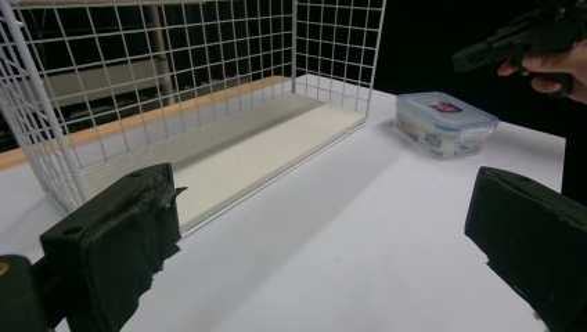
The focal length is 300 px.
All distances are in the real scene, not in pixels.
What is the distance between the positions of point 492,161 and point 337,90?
1.045 ft

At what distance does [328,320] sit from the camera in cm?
20.7

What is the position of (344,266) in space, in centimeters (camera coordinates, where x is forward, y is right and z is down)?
(24.6, 4.1, 8.2)

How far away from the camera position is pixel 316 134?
41.7 cm

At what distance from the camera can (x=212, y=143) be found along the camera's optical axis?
0.39 metres

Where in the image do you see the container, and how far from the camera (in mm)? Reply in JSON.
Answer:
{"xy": [446, 123], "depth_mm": 377}

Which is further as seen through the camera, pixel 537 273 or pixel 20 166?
pixel 20 166

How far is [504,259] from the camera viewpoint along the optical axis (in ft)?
0.26

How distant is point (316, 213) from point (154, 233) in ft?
0.77

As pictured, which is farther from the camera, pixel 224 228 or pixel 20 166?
pixel 20 166

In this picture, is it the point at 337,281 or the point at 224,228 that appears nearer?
the point at 337,281

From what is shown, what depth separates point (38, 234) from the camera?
0.874 ft

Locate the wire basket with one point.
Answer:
[208,83]

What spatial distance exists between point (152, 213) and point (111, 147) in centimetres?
36.0

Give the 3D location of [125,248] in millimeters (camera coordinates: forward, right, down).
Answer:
(65, -37, 18)

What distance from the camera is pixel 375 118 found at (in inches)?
19.99

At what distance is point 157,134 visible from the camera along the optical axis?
1.333 feet

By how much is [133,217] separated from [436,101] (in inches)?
18.10

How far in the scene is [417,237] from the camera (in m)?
0.28
